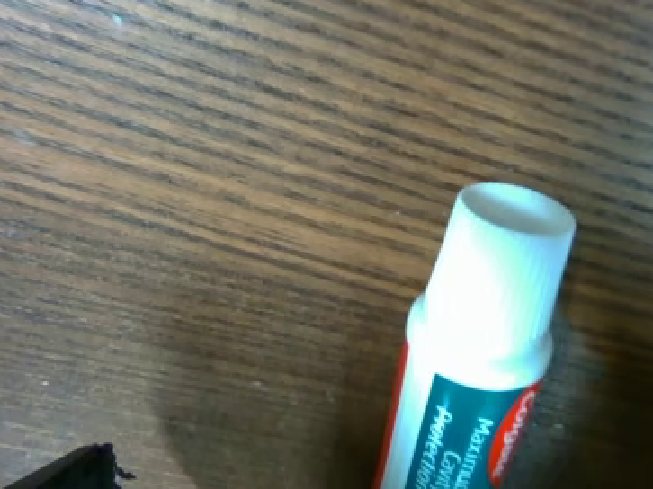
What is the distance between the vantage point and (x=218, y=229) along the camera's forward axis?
9.8cm

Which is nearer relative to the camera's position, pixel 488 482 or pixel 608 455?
pixel 488 482

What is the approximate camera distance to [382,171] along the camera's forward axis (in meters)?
0.091

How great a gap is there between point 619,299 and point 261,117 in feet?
0.219

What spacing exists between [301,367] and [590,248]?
55 mm

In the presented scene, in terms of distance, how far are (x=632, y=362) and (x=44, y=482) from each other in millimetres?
97

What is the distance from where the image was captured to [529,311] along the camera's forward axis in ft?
0.249

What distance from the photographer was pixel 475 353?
78 millimetres

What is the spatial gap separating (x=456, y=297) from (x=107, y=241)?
0.193ft

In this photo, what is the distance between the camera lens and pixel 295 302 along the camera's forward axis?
10.2cm

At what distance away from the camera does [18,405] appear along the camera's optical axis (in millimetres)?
119

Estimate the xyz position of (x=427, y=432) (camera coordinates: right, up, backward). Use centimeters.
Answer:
(1.5, -2.8, -8.3)

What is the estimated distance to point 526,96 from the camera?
3.27 inches

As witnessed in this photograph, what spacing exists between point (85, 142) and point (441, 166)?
5.4 centimetres

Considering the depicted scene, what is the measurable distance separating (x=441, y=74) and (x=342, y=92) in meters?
0.014

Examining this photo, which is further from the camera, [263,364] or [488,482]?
[263,364]

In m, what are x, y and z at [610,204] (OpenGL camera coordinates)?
(0.045, 0.007, -0.089)

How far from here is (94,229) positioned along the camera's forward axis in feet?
0.328

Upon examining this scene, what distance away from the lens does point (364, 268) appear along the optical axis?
98 millimetres

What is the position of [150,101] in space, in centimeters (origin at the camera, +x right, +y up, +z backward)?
(-2.5, 2.1, -9.0)

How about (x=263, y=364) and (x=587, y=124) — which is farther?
(x=263, y=364)
